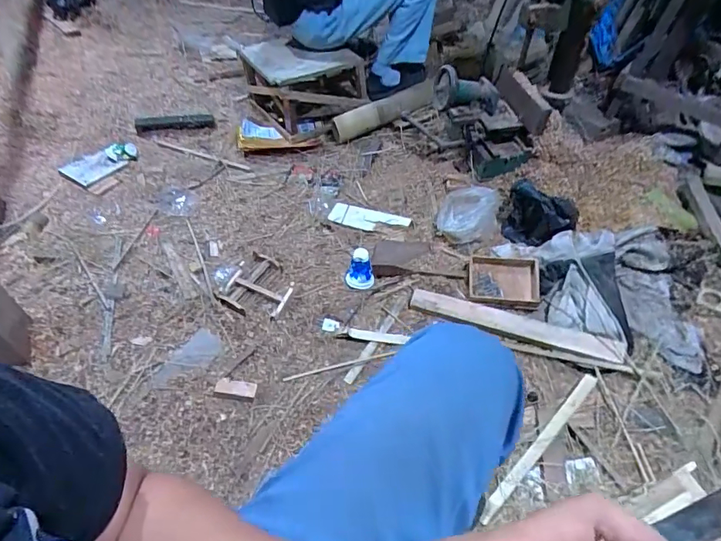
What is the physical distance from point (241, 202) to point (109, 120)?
2.020ft

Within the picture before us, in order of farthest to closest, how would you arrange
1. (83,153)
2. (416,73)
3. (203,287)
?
(416,73)
(83,153)
(203,287)

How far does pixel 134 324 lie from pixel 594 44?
1.93 meters

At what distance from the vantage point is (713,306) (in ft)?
3.54

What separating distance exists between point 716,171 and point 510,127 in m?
0.65

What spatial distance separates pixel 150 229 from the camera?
1219 millimetres

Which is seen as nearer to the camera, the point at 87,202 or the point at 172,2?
the point at 87,202

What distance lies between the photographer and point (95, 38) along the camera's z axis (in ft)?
6.14

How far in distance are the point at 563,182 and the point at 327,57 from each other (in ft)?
2.78

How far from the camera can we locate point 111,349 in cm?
97.8

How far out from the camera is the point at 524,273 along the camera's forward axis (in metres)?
1.07

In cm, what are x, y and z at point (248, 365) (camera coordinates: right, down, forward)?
(-24.2, 20.6, 98.4)

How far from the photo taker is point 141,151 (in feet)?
4.65

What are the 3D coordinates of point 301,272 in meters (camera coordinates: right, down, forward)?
(-0.148, 0.005, 1.143)

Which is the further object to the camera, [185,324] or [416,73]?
[416,73]

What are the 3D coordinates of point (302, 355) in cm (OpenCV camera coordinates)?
(-12.9, 18.8, 100.8)

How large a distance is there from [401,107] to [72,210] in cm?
99.0

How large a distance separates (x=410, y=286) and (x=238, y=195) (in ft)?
1.85

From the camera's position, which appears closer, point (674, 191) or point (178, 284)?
point (178, 284)

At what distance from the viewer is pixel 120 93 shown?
1.56 metres

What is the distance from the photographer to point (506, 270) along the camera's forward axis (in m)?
1.08

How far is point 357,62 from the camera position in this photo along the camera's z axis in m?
1.36

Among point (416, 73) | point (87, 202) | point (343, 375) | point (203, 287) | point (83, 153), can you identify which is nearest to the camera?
point (343, 375)
